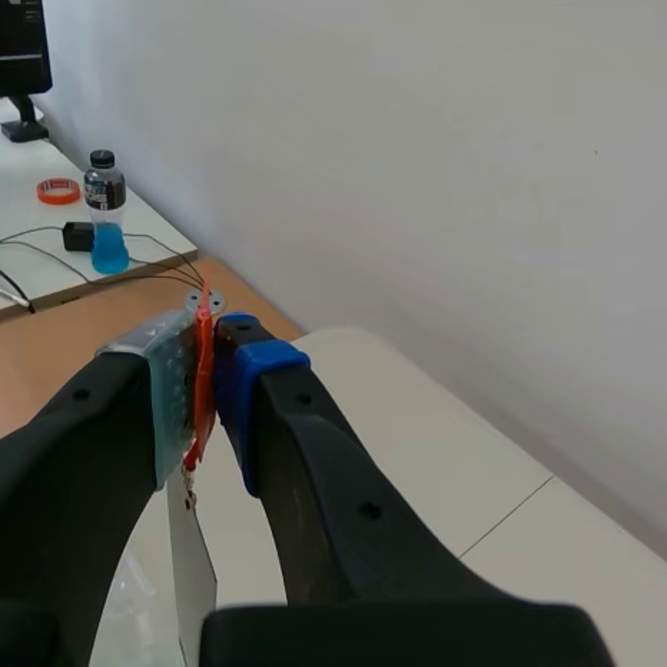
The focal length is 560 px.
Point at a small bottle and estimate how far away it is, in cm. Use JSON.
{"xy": [103, 181], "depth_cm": 94.4}
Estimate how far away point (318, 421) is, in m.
0.084
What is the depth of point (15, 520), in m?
0.066
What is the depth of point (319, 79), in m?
0.762
